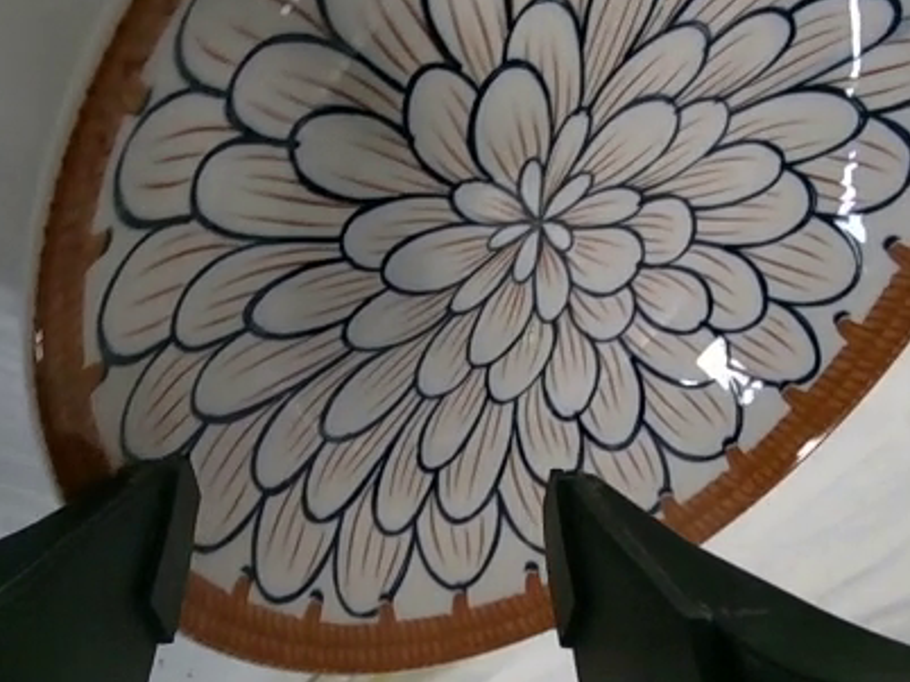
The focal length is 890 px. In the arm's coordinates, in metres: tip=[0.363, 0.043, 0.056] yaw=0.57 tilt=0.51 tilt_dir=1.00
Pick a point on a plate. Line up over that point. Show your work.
Plate: pixel (501, 162)
Where the gripper would land: (276, 355)
Gap right in the picture ≈ 0.050 m
Gap up in the picture ≈ 0.031 m
Picture right, in the arm's axes = (cos(yaw), sin(yaw)) = (cos(0.57), sin(0.57)) = (0.842, 0.540)
Picture up, in the arm's axes = (-sin(yaw), cos(yaw)) = (-0.540, 0.842)
Move = gap right × picture right + gap up × picture up = 0.050 × (0.842, 0.540) + 0.031 × (-0.540, 0.842) = (0.025, 0.053) m
Goal = tip + move = (0.363, 0.043) + (0.025, 0.053) = (0.388, 0.096) m
Distance to move = √(0.025² + 0.053²) = 0.059 m
Lined up before the move (within 0.02 m)? 0.059 ≥ 0.02, so no
